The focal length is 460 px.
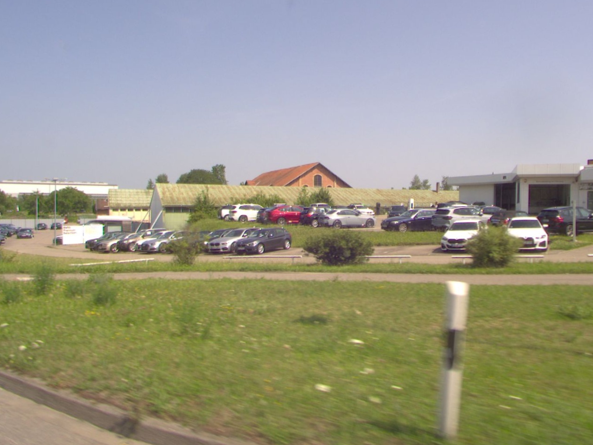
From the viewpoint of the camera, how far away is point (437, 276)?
13.3 meters

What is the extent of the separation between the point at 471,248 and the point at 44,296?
11848 millimetres

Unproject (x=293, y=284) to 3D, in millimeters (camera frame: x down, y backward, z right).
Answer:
(1498, -11688, -53)

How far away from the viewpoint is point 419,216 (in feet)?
97.5

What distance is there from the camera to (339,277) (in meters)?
12.3

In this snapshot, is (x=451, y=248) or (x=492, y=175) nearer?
(x=451, y=248)

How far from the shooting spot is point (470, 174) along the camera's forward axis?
6446 cm

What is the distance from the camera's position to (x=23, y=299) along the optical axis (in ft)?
24.5

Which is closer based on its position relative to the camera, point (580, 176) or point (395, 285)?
point (395, 285)

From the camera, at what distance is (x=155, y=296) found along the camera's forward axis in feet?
28.9

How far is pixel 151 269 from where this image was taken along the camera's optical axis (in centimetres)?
1475

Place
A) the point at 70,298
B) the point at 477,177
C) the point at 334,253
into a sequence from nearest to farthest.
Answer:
the point at 70,298
the point at 334,253
the point at 477,177

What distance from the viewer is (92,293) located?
7.90m

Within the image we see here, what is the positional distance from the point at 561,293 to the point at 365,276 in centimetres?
556

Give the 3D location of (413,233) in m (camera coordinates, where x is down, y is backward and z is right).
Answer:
(0.66, -27.56, 7.16)

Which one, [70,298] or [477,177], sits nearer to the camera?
[70,298]

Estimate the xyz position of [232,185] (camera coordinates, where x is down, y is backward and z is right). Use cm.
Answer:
(-556, -7145, -981)

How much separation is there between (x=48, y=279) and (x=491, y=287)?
9324mm

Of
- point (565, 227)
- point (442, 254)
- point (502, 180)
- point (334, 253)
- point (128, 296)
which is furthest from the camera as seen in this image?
point (502, 180)

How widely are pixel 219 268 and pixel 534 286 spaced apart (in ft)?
31.4

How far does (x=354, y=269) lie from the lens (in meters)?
15.1

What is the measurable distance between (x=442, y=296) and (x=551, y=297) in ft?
7.24

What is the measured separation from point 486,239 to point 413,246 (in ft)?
34.9
